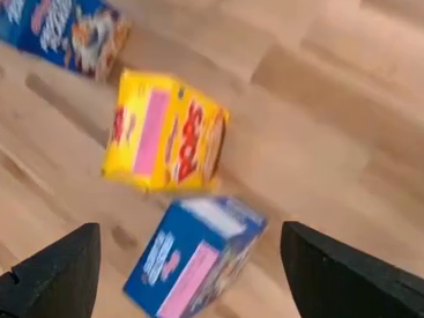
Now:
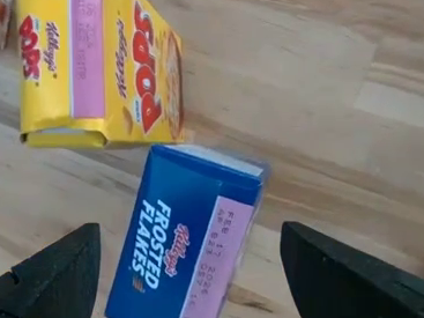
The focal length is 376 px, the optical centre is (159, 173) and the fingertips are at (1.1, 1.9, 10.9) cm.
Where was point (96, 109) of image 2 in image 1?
[147, 169]
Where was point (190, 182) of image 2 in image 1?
[188, 227]
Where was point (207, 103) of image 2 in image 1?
[235, 163]
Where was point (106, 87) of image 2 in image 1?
[156, 157]
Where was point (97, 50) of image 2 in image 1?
[156, 135]
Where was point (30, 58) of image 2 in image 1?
[117, 128]
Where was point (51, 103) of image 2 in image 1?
[123, 159]
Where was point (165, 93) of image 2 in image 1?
[203, 155]
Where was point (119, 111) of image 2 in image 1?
[162, 172]
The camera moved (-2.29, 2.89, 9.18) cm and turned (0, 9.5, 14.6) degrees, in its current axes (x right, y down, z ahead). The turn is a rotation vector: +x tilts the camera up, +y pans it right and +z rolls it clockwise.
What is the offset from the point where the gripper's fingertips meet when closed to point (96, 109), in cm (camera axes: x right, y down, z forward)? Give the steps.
Match in image 1: (147, 169)
Lens distortion: small
Without the rotation = (147, 169) rotated by (0, -9.5, -14.6) degrees = (84, 180)
Disparity in y = 180 - 109 = 71 px
Pixels from centre = 180 - 173 = 7 px
Depth = (focal length × move down - pixels from centre × move ahead) / disparity = (376 × 2.89 - 7 × 9.18) / 71 = (1086.64 - 64.26) / 71 = 1022.38 / 71 = 14.4 cm
Right of the camera = (x - centre x) × depth / focal length = (96 - 159) × 14.4 / 376 = -2.4 cm
Down from the camera = (y - centre y) × depth / focal length = (109 - 173) × 14.4 / 376 = -2.5 cm
Offset = (right, down, depth) - fingertips = (-2.4, -2.5, 14.4) - (1.1, 1.9, 10.9) = (-3.5, -4.4, 3.5) cm
Is that point where the fingertips would close? no
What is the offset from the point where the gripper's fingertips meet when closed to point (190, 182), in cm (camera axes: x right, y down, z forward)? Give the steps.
Match in image 1: (188, 227)
Lens distortion: small
Without the rotation = (188, 227) rotated by (0, -9.5, -14.6) degrees = (139, 226)
Disparity in x = 139 - 190 = -51 px
Pixels from centre = 139 - 159 = -20 px
Depth = (focal length × move right - pixels from centre × move ahead) / disparity = (376 × (-2.29) - (-20) × 9.18) / (-51) = (-861.04 - (-183.6)) / (-51) = -677.44 / (-51) = 13.3 cm
Right of the camera = (x - centre x) × depth / focal length = (190 - 159) × 13.3 / 376 = 1.1 cm
Down from the camera = (y - centre y) × depth / focal length = (182 - 173) × 13.3 / 376 = 0.3 cm
Offset = (right, down, depth) - fingertips = (1.1, 0.3, 13.3) - (1.1, 1.9, 10.9) = (0.0, -1.6, 2.4) cm
Is that point where the fingertips would close? no
